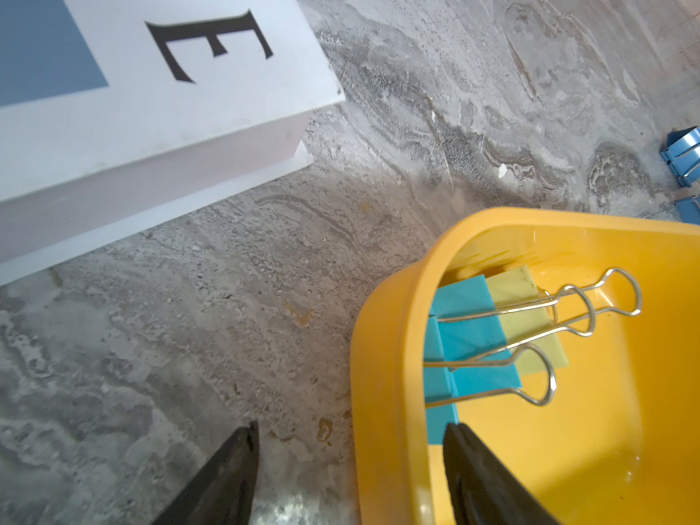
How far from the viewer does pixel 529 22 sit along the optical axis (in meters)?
0.237

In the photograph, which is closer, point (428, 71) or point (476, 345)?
point (476, 345)

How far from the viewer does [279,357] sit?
12.0cm

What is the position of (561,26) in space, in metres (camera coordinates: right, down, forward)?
(0.186, -0.194, 0.257)

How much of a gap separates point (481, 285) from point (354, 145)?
8.9cm

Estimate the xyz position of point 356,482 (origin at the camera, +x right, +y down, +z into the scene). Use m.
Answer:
(0.003, 0.087, 0.123)

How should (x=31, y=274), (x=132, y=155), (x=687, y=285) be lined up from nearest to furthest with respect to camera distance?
(x=132, y=155) < (x=31, y=274) < (x=687, y=285)

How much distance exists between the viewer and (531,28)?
23.7 cm

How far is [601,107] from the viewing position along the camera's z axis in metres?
0.262

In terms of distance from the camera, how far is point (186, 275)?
0.111 meters

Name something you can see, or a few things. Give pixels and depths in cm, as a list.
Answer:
- boxed pale yellow clip [524, 314]: 14.1 cm
- marble tabletop [166, 341]: 10.6 cm

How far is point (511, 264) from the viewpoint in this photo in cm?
15.2

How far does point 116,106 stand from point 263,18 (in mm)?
52

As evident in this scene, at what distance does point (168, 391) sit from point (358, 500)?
0.086 m

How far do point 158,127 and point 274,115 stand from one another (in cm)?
3.1

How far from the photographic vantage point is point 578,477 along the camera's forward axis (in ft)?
0.561

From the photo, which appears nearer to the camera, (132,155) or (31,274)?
(132,155)

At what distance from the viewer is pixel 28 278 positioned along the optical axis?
9.4 centimetres
